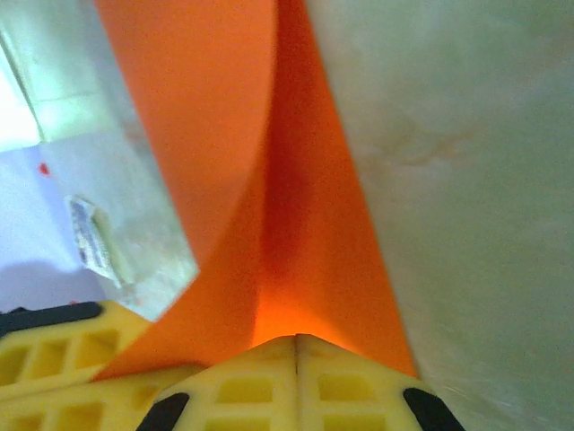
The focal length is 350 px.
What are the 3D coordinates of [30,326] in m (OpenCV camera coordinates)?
(-0.074, 0.031, 0.098)

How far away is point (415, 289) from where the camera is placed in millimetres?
72

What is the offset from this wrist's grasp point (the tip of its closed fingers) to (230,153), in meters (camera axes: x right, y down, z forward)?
(-0.019, -0.055, 0.012)

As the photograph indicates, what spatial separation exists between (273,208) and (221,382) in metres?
0.04

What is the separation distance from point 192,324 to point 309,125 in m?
0.06

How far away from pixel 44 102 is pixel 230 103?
33.9cm

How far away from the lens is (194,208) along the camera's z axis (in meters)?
0.14

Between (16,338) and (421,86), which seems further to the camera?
(16,338)

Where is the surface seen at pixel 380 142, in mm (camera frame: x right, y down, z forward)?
(17, -14, 65)

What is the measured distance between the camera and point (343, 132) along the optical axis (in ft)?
0.23

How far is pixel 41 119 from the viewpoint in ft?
1.28

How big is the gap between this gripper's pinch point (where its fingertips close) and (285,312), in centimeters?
1.8

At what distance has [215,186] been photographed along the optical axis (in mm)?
120

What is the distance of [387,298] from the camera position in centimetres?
7.7

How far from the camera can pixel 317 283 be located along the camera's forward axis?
9.3 cm

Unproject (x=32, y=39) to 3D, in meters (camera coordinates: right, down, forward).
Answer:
(-0.199, -0.136, 0.268)

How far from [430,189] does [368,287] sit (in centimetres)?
2.9

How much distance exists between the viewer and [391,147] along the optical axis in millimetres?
64

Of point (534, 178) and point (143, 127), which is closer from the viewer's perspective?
point (534, 178)

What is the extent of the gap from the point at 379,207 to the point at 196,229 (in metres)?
0.10

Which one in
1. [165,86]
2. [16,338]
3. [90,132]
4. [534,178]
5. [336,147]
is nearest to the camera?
[534,178]

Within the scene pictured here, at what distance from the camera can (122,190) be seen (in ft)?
0.75

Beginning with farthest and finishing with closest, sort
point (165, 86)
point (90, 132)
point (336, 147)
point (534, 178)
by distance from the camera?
point (90, 132)
point (165, 86)
point (336, 147)
point (534, 178)

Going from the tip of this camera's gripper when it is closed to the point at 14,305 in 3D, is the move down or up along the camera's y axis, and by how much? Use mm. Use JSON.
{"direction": "down", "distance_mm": 118}

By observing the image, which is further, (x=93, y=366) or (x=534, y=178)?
(x=93, y=366)

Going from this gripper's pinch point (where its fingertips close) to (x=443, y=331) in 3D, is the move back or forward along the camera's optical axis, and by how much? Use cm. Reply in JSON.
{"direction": "back", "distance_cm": 2.2}

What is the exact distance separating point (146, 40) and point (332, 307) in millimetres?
108
